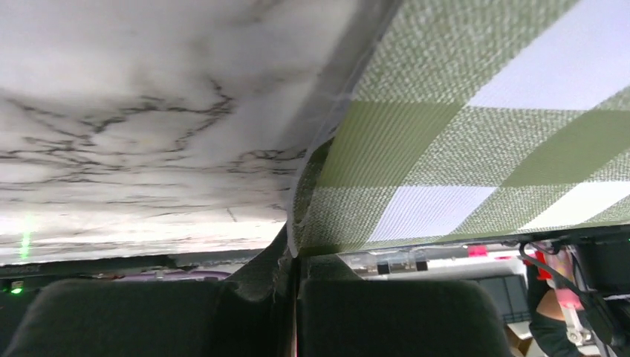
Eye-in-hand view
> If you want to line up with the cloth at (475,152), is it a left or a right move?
right
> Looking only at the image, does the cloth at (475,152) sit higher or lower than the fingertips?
higher
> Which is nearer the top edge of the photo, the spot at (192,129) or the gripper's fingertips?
the spot at (192,129)
